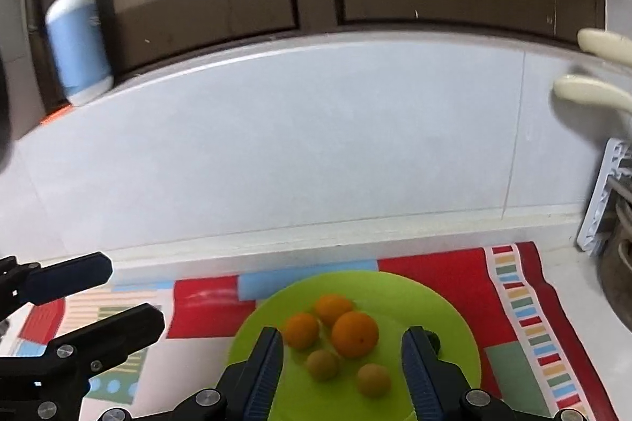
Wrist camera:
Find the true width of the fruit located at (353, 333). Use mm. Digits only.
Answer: 40
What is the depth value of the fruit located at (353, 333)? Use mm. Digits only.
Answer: 267
